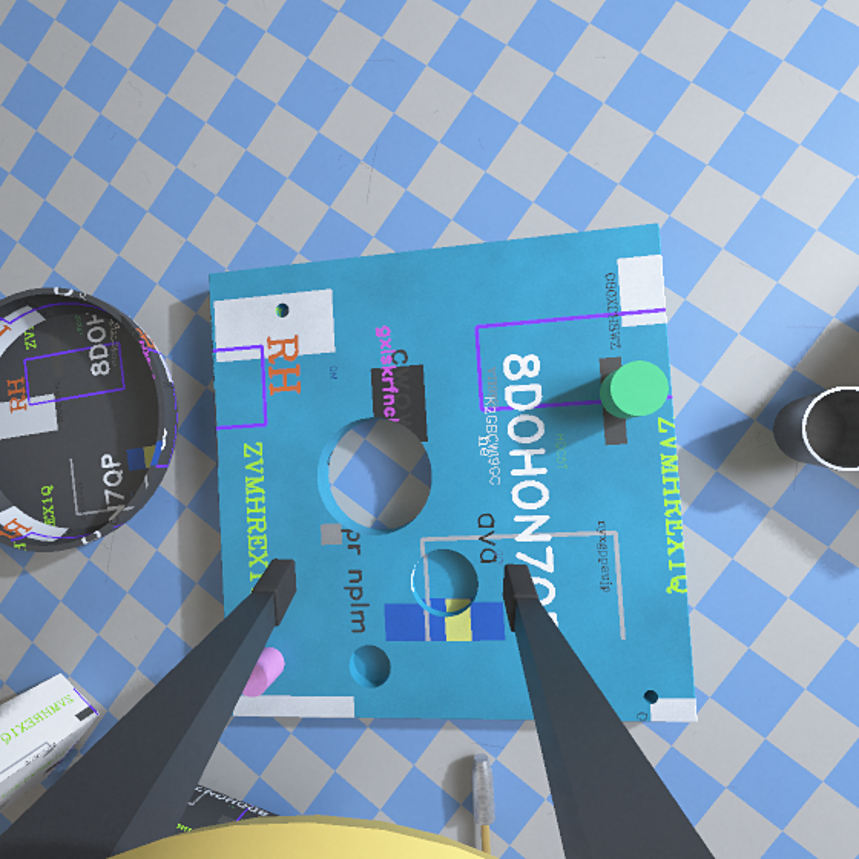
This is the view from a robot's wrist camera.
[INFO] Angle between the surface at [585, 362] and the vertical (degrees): 90
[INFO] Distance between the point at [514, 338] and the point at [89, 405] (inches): 9
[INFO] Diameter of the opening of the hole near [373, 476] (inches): 2
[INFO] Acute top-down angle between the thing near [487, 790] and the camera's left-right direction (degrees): 87
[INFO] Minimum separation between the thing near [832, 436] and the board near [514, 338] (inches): 2
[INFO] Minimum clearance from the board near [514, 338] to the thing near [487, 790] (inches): 1
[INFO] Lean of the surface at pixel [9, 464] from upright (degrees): 90
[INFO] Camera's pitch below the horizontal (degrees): 82
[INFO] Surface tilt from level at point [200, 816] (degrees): 89
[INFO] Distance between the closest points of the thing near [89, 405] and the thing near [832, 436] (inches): 11
